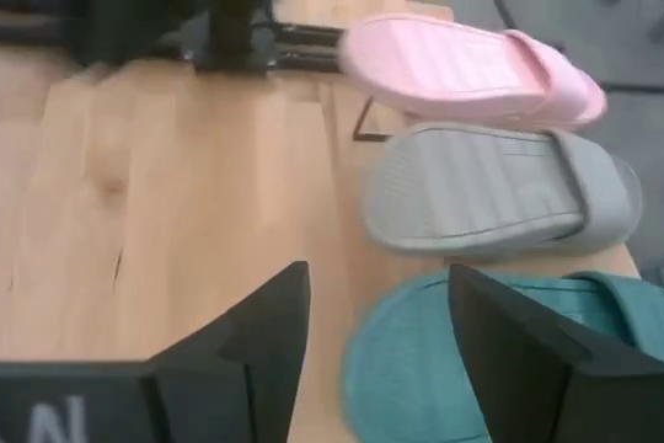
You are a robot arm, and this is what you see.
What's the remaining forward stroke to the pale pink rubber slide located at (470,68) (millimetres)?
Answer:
270 millimetres.
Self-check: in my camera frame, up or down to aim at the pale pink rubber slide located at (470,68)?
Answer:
Up.
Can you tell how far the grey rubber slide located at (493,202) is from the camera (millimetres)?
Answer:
285 millimetres.
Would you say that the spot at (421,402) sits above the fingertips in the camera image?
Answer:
No.
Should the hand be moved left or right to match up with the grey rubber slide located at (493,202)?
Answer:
Right.
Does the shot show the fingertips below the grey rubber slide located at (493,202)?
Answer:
Yes.
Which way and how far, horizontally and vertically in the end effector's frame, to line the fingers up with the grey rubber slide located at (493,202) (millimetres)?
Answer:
96 millimetres to the right, then 32 millimetres down.
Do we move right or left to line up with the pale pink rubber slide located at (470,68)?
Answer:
Right.
